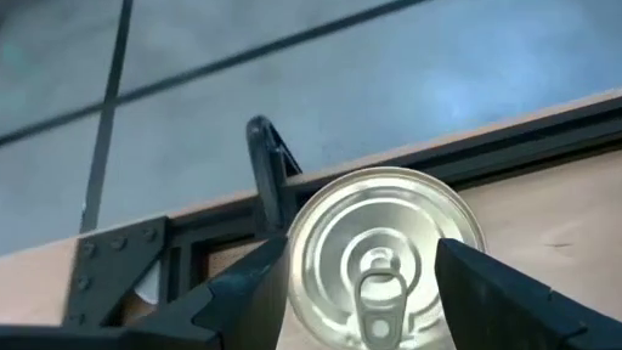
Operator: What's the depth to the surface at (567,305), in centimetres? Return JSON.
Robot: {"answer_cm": 6.6}
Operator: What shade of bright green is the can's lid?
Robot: It's silver, not green
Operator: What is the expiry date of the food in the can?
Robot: Can't tell from the photo
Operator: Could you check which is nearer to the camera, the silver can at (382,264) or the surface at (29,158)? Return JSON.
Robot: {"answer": "silver can at (382,264)"}
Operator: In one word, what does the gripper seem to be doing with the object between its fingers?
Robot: Grasping
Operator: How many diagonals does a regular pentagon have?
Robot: Five diagonals
